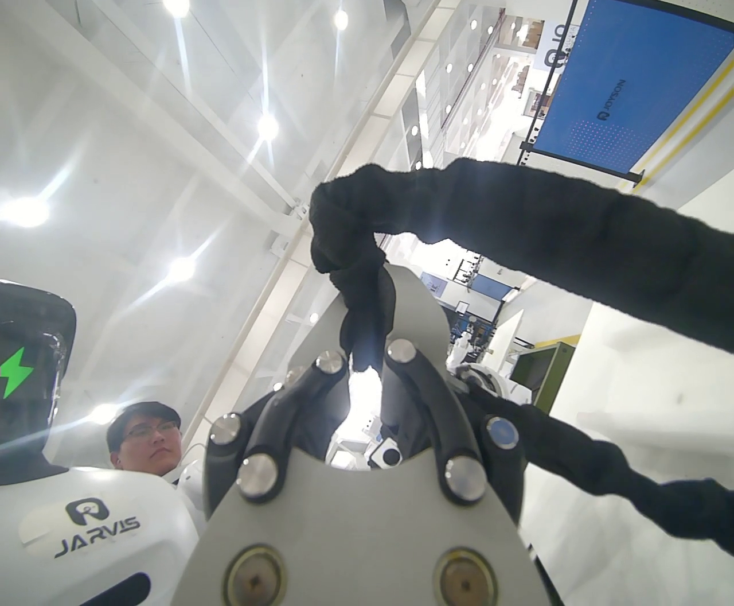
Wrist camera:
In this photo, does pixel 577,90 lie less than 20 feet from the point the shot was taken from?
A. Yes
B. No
A.
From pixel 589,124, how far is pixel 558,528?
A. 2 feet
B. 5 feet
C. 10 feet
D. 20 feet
C.
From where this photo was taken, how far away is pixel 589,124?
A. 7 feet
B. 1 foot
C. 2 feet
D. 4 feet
A.
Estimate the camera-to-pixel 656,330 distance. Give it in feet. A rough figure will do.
1 foot
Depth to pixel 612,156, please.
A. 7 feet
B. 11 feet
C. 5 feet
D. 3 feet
A.
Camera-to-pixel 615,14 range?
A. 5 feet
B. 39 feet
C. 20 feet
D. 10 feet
A.
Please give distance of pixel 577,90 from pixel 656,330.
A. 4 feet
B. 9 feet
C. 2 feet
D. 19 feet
B.
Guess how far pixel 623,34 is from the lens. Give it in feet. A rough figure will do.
5 feet
